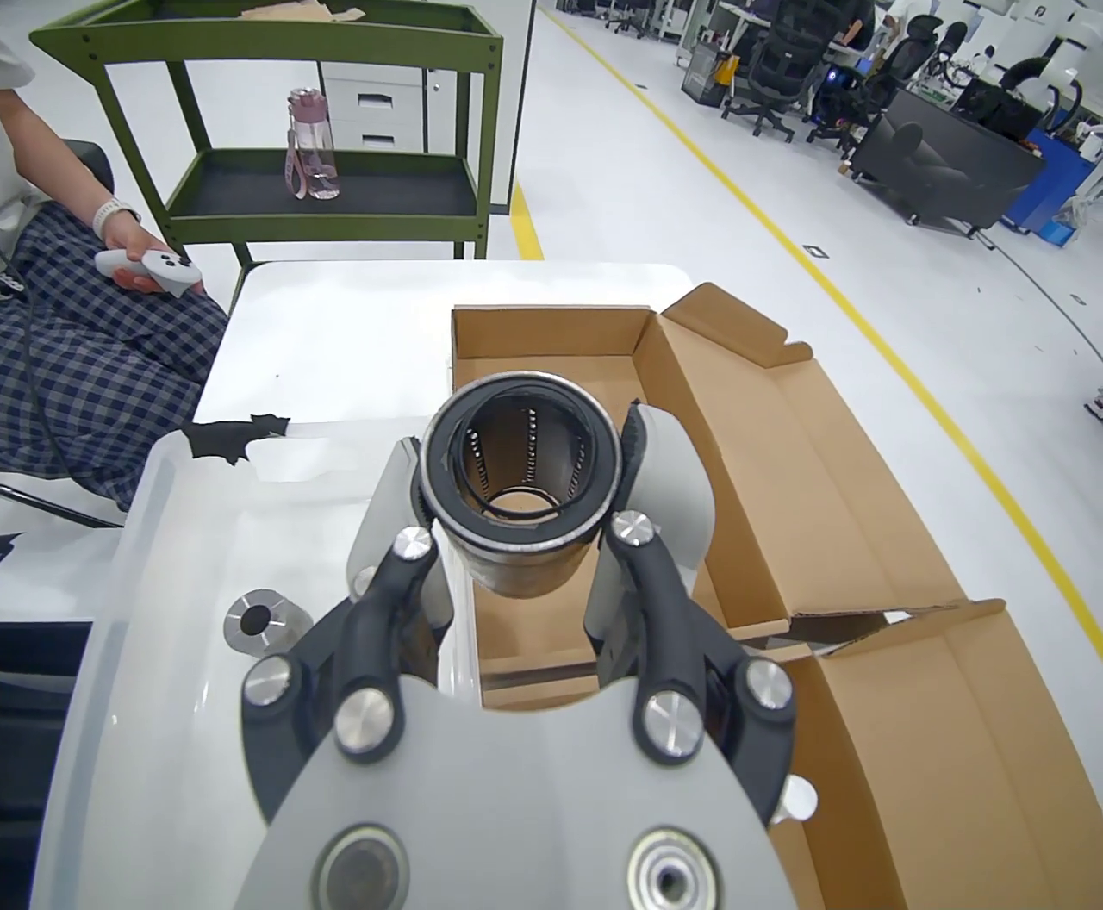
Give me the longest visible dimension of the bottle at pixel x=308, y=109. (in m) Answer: 0.213m
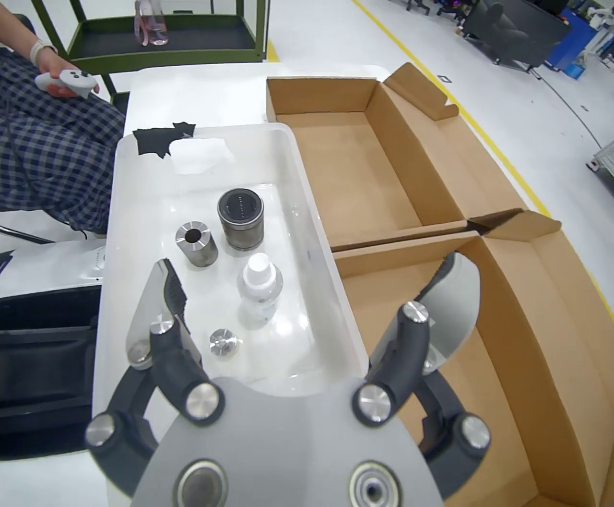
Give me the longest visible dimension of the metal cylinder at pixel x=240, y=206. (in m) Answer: 0.078m
